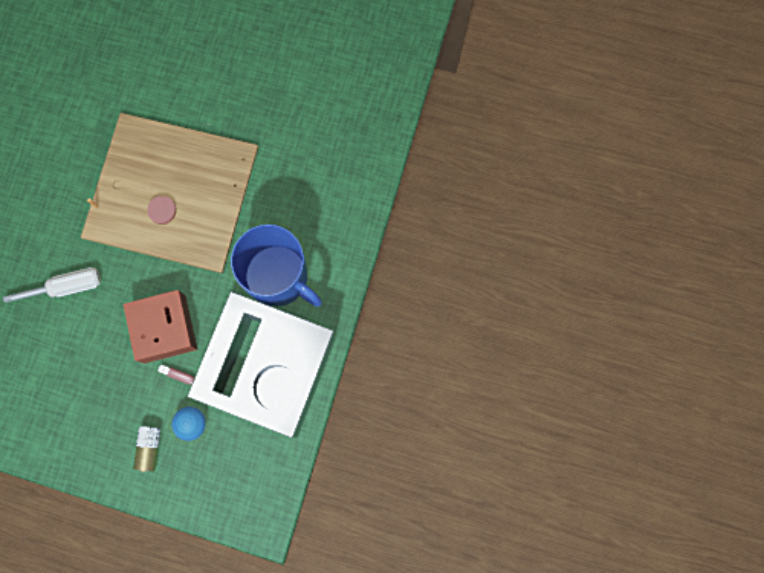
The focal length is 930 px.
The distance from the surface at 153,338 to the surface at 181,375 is 6.0 cm.
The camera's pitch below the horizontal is 81°.
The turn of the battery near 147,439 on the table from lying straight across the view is 85°.
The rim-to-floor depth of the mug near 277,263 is 10.5 cm.
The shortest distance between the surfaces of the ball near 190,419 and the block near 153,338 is 6.5 cm.
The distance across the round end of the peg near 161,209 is 3.5 cm.
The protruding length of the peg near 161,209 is 0.9 cm.
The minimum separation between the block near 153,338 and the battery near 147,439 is 7.5 cm.
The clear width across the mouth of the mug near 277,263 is 8.0 cm.
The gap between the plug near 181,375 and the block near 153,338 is 0.8 cm.
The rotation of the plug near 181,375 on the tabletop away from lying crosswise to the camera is 20°.
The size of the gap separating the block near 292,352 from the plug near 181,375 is 1.5 cm.
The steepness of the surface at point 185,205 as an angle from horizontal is 0°.
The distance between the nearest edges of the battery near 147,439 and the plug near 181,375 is 6.0 cm.
